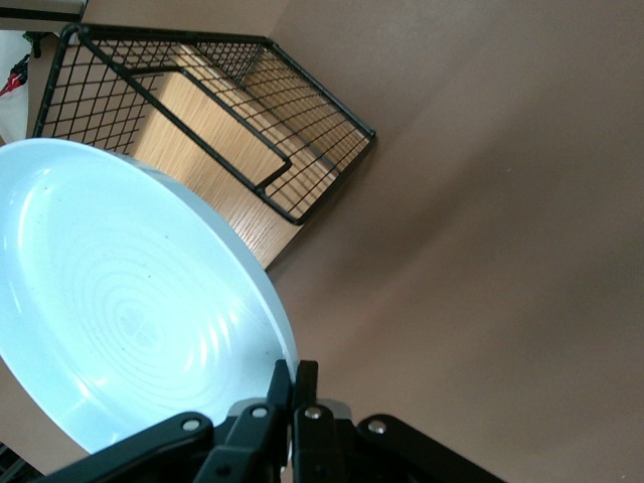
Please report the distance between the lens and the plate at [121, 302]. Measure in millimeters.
around 185mm

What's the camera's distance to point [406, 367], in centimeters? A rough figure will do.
around 54cm

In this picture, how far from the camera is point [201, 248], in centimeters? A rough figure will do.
around 15cm

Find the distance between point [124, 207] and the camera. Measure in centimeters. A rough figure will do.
around 16cm

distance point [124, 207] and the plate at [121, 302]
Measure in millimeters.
around 53mm

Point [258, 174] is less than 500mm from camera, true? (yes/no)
yes

